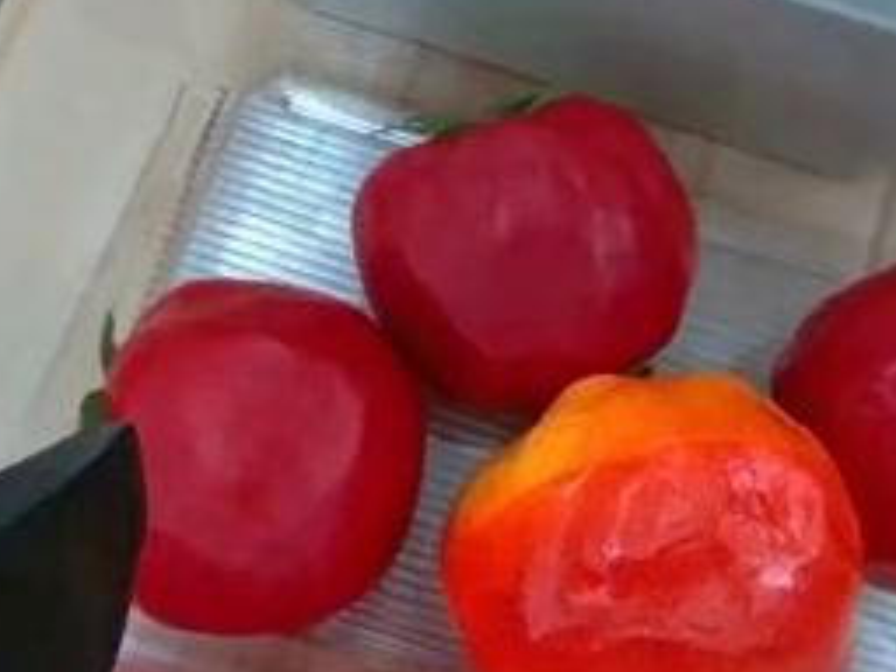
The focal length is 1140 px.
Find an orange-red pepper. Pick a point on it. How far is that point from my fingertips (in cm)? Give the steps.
Where the fingertips would meet: at (564, 483), depth ≈ 11.0 cm
Orange-red pepper: at (659, 568), depth ≈ 18.3 cm
Forward = object depth − fingertip depth = 18.3 − 11.0 = 7.3 cm
Right of the fingertips ≈ 2.2 cm
Down from the fingertips ≈ 2.7 cm
Distance = √(forward² + right² + down²) = √(7.3² + 2.2² + 2.7²) = 8.1 cm
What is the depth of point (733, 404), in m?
0.196
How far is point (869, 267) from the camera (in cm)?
28.0
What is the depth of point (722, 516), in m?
0.184
